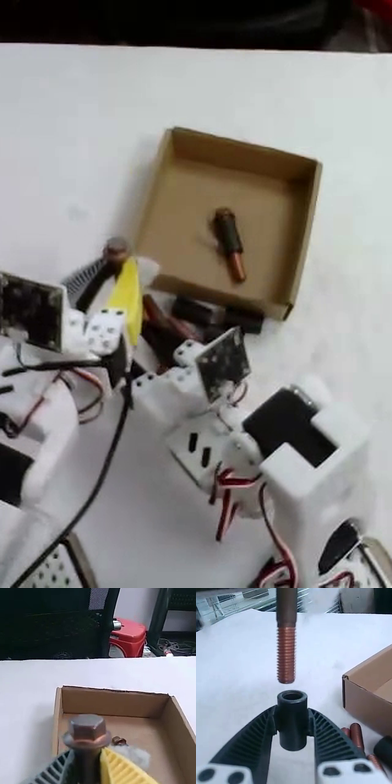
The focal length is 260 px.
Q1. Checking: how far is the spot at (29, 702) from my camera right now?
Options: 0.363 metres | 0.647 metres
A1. 0.363 metres

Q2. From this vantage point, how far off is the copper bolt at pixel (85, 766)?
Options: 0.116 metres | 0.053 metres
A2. 0.116 metres

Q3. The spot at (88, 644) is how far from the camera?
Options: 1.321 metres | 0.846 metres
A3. 0.846 metres

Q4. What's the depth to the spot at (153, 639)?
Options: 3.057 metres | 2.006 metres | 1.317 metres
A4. 2.006 metres

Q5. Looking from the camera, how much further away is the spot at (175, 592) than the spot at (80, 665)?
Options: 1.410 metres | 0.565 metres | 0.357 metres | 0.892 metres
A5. 1.410 metres

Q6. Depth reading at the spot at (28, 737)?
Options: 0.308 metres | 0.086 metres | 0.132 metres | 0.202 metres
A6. 0.308 metres

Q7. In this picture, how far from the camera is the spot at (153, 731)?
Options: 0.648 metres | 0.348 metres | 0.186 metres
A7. 0.348 metres

